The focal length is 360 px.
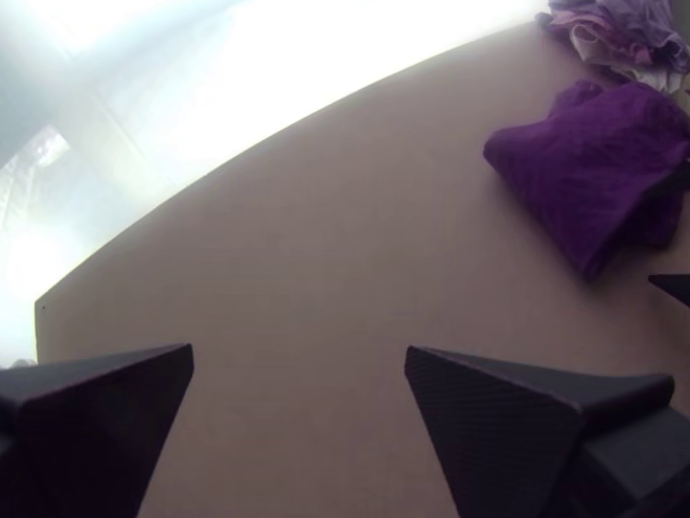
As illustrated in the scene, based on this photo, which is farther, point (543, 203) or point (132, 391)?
point (543, 203)

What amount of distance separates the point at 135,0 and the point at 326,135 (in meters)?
0.328

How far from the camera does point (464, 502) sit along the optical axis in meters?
0.074

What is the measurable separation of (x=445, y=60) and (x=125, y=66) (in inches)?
18.64

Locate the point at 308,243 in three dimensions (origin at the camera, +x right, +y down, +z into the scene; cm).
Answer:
(-3.5, -1.5, 35.2)

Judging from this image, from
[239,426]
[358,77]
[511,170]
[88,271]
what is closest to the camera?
[239,426]

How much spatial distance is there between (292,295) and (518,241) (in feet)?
0.715

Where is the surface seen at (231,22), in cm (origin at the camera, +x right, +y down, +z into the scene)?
(-15.3, -34.6, 42.4)

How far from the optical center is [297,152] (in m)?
0.423

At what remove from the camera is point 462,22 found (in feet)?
1.956

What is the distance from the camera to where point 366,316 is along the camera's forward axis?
0.994 ft

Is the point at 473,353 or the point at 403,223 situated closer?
the point at 473,353

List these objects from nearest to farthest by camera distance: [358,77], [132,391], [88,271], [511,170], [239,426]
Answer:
[132,391]
[239,426]
[511,170]
[88,271]
[358,77]

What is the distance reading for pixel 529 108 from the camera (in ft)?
1.324

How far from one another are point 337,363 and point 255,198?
0.211m

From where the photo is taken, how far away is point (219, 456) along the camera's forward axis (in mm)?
256

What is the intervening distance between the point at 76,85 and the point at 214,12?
0.223 meters

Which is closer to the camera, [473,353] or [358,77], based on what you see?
[473,353]

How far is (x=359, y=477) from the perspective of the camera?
0.235 metres

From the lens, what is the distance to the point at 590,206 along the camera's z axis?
0.915ft

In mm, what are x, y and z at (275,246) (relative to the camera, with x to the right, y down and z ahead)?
(-69, -13, 357)

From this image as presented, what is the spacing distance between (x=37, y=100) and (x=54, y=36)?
0.100 meters

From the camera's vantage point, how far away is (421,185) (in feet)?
1.197
